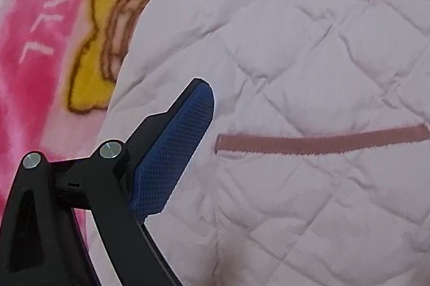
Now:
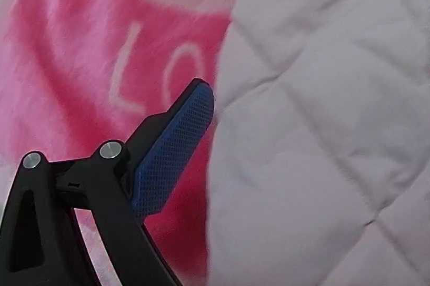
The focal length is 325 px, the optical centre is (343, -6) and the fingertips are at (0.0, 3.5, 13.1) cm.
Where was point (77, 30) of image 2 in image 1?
[6, 167]
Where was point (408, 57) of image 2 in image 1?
[193, 218]
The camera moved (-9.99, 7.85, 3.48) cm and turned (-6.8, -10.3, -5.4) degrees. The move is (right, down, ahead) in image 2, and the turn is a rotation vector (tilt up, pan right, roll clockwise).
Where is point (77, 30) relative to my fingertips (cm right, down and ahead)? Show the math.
Same point in image 1: (6, 167)
Lens distortion: too large to triangulate
Depth by eye ≈ 15.2 cm
Right of the camera ≈ -16.7 cm
Down from the camera ≈ 2.3 cm
Offset = (right, down, depth) - fingertips = (-16.7, 2.3, 15.2) - (0.0, 3.5, 13.1) = (-16.7, -1.2, 2.1) cm
Between the fingers? no
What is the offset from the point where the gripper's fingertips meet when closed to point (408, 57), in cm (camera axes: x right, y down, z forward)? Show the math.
Same point in image 1: (193, 218)
Lens distortion: too large to triangulate
Depth by eye ≈ 13.8 cm
Right of the camera = (x - centre x) × depth / focal length = (408 - 343) × 13.8 / 325 = 2.8 cm
Down from the camera = (y - centre y) × depth / focal length = (57 - (-6)) × 13.8 / 325 = 2.7 cm
Offset = (right, down, depth) - fingertips = (2.8, 2.7, 13.8) - (0.0, 3.5, 13.1) = (2.8, -0.8, 0.7) cm
Between the fingers? maybe
